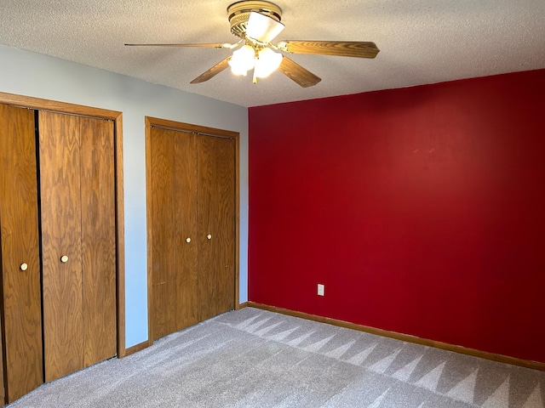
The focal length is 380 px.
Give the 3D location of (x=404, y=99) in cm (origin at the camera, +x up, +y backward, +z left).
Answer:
(94, -341, -118)

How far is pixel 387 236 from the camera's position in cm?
354

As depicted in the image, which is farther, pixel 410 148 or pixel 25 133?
pixel 410 148

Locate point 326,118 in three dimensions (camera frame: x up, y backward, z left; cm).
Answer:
(86, -382, -54)

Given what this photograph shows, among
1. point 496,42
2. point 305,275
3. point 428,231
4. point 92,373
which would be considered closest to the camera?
point 496,42

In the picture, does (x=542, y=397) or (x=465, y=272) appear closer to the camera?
(x=542, y=397)

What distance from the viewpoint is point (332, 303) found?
12.8 feet

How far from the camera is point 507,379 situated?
9.11 ft

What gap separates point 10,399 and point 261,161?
9.81ft

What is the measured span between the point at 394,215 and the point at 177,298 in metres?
2.19

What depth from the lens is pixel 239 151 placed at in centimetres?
425

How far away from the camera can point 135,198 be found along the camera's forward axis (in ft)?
10.5

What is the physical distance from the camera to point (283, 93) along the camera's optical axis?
366 cm

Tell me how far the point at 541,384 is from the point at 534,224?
1154mm

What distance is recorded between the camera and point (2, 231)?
2.39 metres

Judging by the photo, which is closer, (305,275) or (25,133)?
(25,133)

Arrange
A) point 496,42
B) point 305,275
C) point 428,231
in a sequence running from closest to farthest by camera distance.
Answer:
point 496,42 < point 428,231 < point 305,275

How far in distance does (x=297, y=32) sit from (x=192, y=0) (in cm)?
63

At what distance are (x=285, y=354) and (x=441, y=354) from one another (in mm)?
1305

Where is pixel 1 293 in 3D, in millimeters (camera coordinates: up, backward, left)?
(-567, -2396, 1712)

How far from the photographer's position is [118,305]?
3092mm

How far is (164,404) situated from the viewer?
2447 mm

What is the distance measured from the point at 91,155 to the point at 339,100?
90.5 inches
